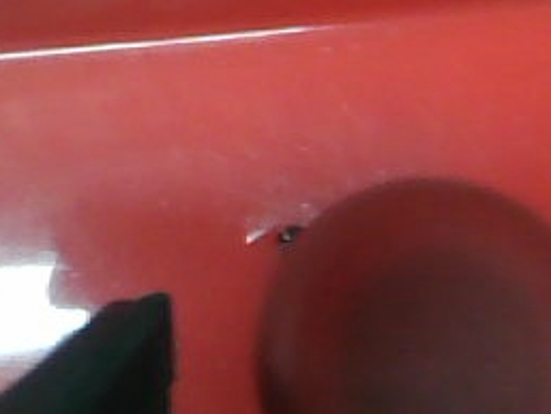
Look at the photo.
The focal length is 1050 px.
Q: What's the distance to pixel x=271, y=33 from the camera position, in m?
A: about 0.190 meters
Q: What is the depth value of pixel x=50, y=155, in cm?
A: about 18.5 centimeters
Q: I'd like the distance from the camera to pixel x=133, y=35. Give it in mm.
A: about 186 millimeters
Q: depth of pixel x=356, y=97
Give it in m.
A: about 0.191 meters
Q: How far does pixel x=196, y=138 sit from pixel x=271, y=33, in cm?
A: about 2.3 centimeters
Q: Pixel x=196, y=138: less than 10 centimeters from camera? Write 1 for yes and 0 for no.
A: 0
